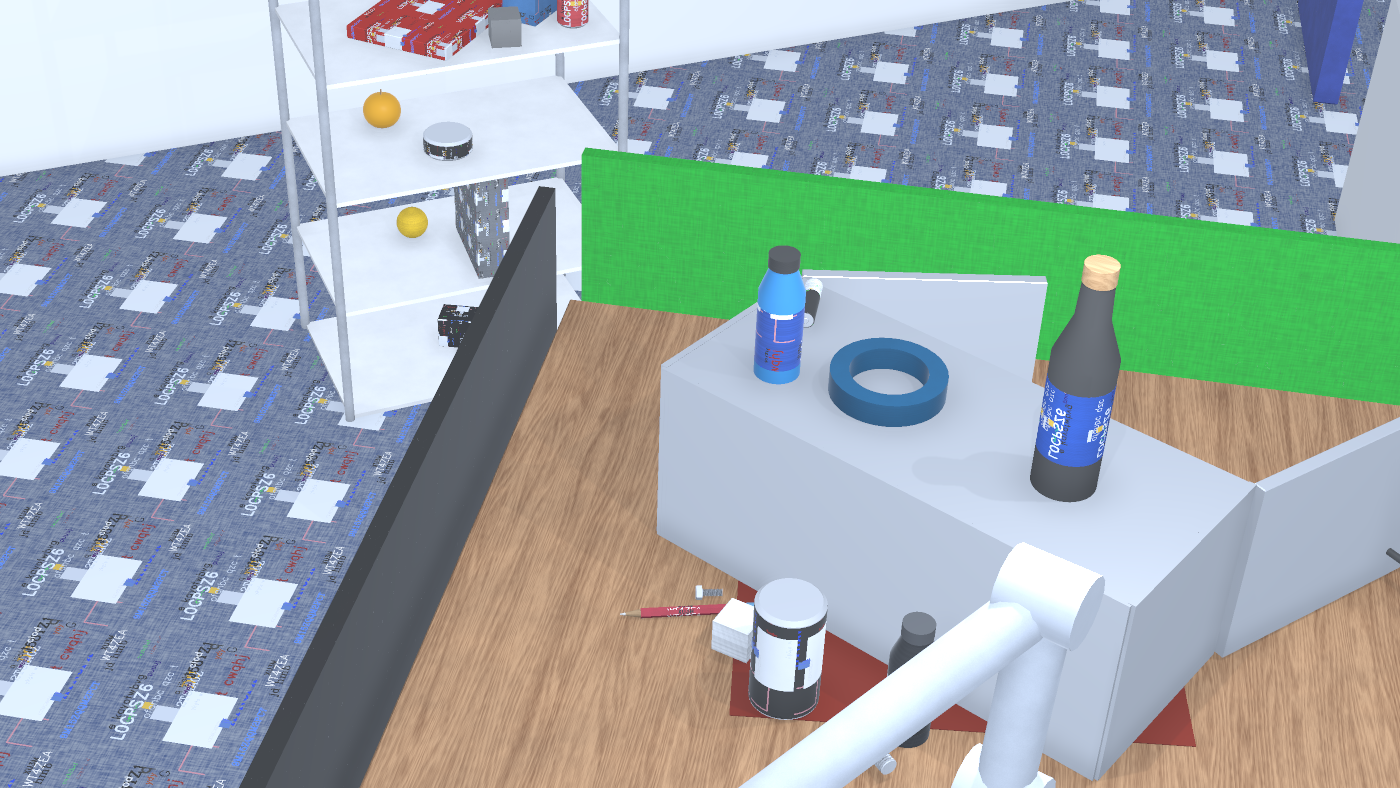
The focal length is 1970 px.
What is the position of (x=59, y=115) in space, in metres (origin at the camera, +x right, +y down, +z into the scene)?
(-1.345, -0.585, 4.136)

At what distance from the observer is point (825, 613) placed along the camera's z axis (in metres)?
1.758

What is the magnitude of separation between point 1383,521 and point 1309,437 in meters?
0.269

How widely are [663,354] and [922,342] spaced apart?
0.426 m

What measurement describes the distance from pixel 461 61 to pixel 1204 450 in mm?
1530

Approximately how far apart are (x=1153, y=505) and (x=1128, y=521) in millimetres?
35

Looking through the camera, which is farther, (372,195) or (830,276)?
(372,195)

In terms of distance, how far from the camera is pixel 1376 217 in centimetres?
376.1

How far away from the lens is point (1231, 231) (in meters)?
2.286

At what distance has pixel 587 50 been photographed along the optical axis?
179.71 inches

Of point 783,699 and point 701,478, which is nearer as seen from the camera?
point 783,699

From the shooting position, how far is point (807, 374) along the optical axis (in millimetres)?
1900

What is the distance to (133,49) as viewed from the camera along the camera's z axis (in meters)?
4.121

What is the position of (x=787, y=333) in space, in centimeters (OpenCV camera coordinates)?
(8.2, -5.7, 185.2)

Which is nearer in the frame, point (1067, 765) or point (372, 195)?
point (1067, 765)

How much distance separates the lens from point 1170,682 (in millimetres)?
1824

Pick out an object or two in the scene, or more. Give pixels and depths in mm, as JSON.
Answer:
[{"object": "can", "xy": [787, 648], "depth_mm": 1756}, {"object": "bottle", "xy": [1079, 391], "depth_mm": 1684}]

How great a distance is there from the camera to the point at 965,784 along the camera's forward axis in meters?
1.482
